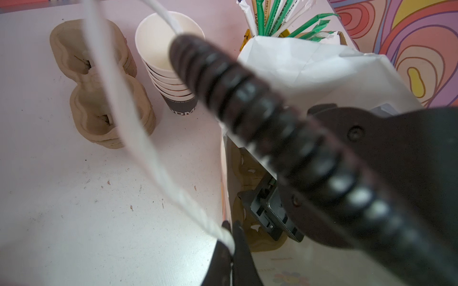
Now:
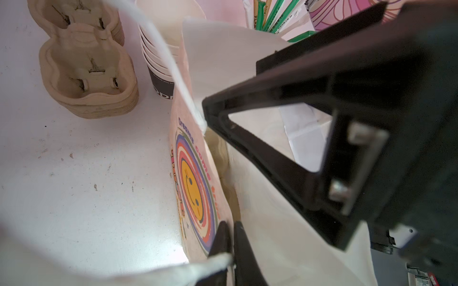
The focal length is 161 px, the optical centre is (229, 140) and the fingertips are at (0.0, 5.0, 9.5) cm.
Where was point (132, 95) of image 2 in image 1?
[149, 121]
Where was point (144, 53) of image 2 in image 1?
[152, 81]
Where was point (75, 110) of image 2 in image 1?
[104, 144]
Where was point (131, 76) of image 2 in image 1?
[145, 104]
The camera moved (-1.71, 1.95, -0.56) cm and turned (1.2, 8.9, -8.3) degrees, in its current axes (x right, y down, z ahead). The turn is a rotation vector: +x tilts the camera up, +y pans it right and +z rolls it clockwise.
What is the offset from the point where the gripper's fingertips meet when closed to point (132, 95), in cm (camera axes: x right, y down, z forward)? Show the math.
Match in image 1: (149, 121)
Lens distortion: small
With the camera's turn undone = (149, 121) rotated by (-1.2, -8.9, 8.3) degrees = (119, 108)
Parallax in x = 119 - 132 = -13 px
Pixels from centre = 119 - 229 = -110 px
Depth = (focal length × move right - pixels from centre × move ahead) / parallax = (161 × (-1.71) - (-110) × (-0.56)) / (-13) = (-275.31 - 61.6) / (-13) = -336.91 / (-13) = 25.9 cm
Right of the camera ≈ -15.8 cm
Down from the camera ≈ -6.9 cm
Offset = (right, down, depth) - fingertips = (-15.8, -6.9, 25.9) - (0.0, 5.0, 9.5) = (-15.8, -11.9, 16.4) cm
If I closed now, would that point be between the fingertips? no
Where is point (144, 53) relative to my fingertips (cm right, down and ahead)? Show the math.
Match in image 1: (152, 81)
Lens distortion: small
With the camera's turn undone = (152, 81) rotated by (-1.2, -8.9, 8.3) degrees = (130, 67)
Parallax in x = 130 - 144 = -14 px
Pixels from centre = 130 - 229 = -99 px
Depth = (focal length × move right - pixels from centre × move ahead) / parallax = (161 × (-1.71) - (-99) × (-0.56)) / (-14) = (-275.31 - 55.44) / (-14) = -330.75 / (-14) = 23.6 cm
Right of the camera ≈ -12.6 cm
Down from the camera ≈ -12.1 cm
Offset = (right, down, depth) - fingertips = (-12.6, -12.1, 23.6) - (0.0, 5.0, 9.5) = (-12.6, -17.1, 14.1) cm
If I closed now, would that point be between the fingertips? no
